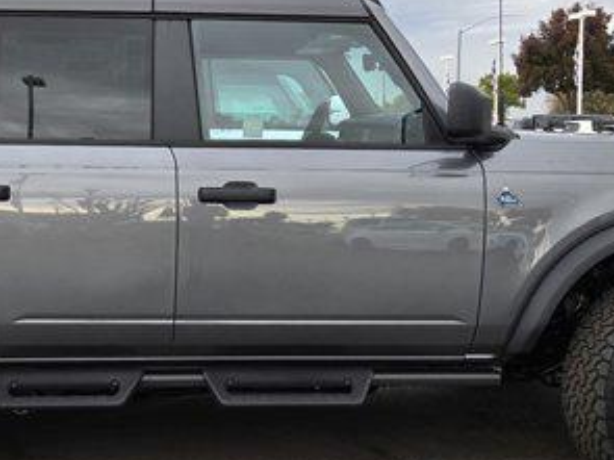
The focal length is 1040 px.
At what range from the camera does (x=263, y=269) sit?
3.80m

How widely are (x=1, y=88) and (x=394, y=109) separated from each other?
1510 millimetres

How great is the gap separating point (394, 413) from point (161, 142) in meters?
2.10

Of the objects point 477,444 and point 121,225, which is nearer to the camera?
point 121,225

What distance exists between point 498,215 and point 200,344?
47.8 inches

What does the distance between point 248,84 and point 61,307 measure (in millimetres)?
1111

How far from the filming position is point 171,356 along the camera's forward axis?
12.8 feet

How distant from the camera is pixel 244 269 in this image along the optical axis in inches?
150

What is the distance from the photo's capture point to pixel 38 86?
151 inches

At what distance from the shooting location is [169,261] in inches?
148

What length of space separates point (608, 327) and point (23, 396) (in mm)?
2202

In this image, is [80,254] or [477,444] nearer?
[80,254]

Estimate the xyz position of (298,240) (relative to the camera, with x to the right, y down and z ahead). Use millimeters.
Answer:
(-33, 38, 3805)

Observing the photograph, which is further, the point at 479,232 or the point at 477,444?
the point at 477,444

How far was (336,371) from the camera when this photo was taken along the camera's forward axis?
3980 millimetres

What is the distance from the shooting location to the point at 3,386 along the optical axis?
12.4 feet

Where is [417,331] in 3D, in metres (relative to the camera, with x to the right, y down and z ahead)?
(0.41, 0.39, 3.97)

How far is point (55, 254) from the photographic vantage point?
369 cm

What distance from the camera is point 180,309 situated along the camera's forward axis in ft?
12.5

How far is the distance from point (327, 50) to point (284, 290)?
964mm

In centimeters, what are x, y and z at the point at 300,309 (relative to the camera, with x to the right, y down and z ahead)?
(-3, 29, 386)
